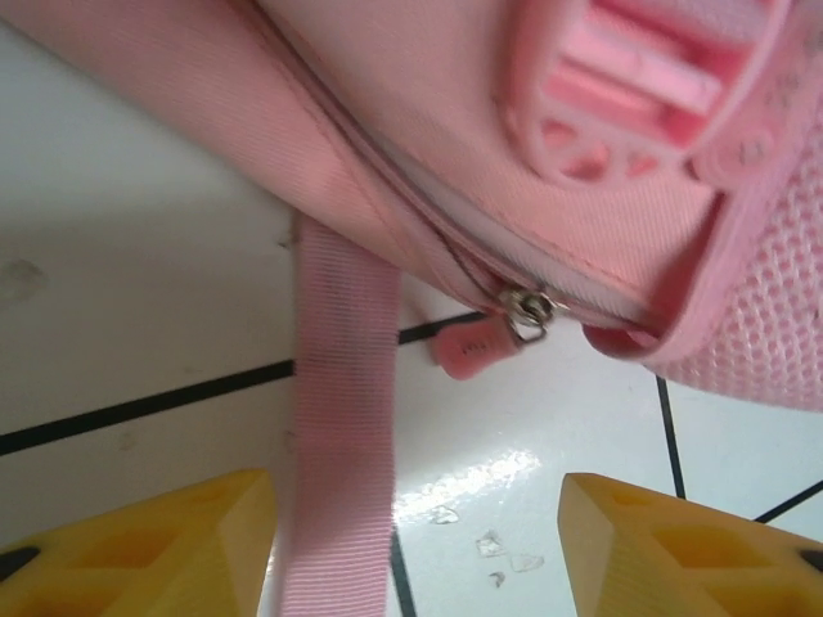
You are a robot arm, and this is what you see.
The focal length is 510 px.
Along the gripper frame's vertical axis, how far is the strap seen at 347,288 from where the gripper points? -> It's 2.2 centimetres up.
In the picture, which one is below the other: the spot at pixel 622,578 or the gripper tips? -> The spot at pixel 622,578 appears below the gripper tips in the picture.
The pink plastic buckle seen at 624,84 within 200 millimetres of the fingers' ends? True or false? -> True.
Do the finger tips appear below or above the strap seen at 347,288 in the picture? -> The finger tips appear below the strap seen at 347,288 in the picture.
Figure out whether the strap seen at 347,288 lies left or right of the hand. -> For the strap seen at 347,288, it's left.
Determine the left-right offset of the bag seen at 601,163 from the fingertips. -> 2.4 centimetres to the right, approximately.
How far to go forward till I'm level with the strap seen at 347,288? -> Something like 4.6 centimetres.
